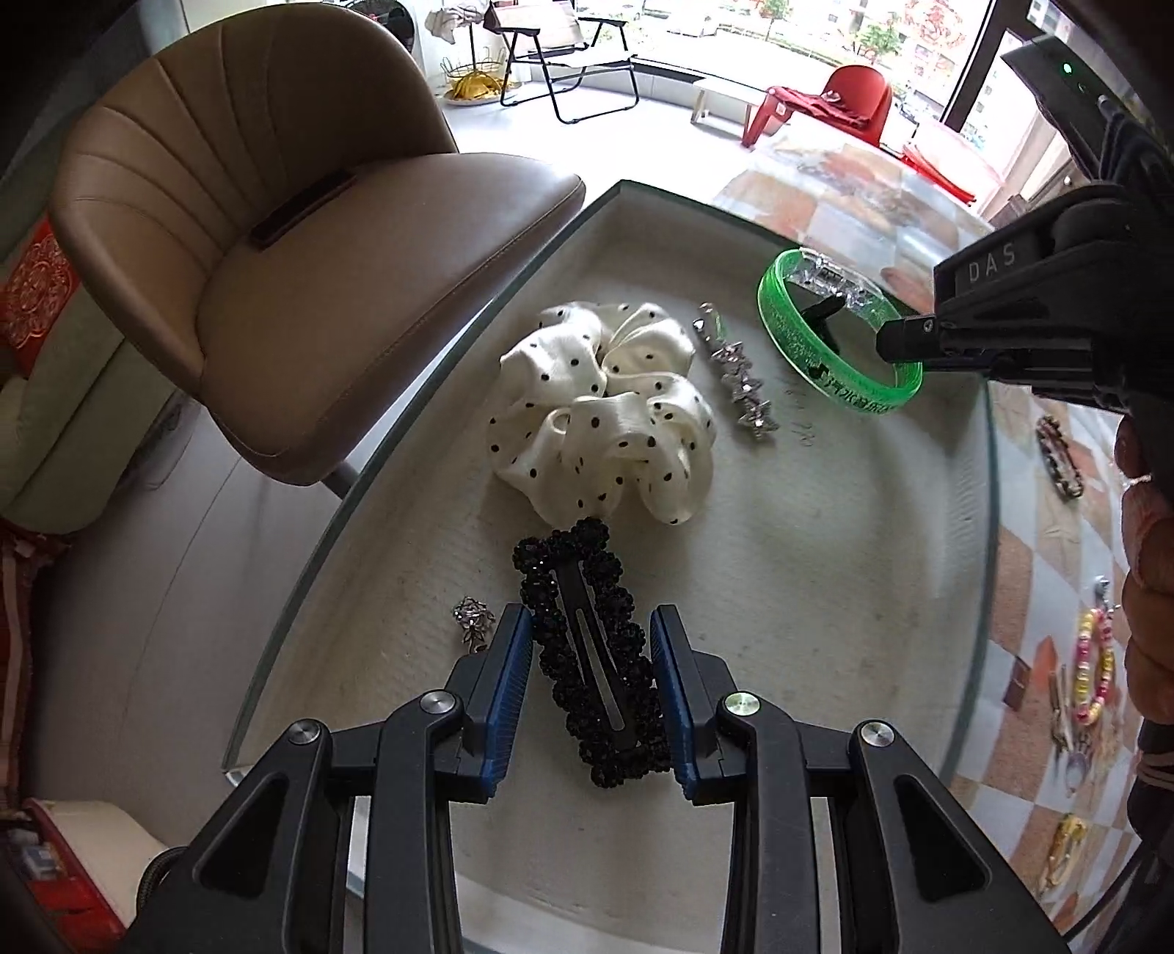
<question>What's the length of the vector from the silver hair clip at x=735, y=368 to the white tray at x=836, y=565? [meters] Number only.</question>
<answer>0.086</answer>
